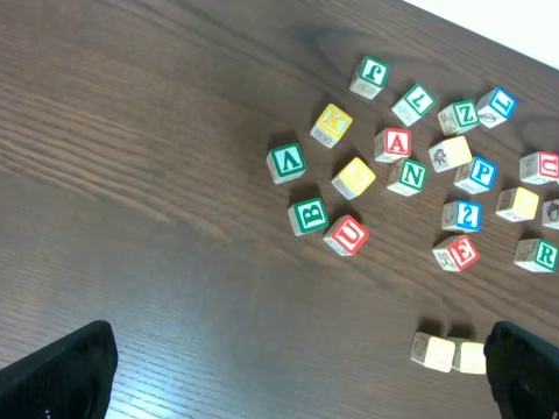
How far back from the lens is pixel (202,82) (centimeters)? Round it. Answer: 41 centimeters
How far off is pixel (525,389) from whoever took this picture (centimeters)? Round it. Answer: 7 centimeters
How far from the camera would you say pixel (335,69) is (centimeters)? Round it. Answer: 44 centimeters
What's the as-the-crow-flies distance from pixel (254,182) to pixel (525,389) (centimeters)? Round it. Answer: 34 centimeters
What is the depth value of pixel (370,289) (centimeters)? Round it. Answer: 40 centimeters
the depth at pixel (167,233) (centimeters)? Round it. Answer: 38 centimeters
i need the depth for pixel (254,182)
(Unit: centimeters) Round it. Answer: 40 centimeters
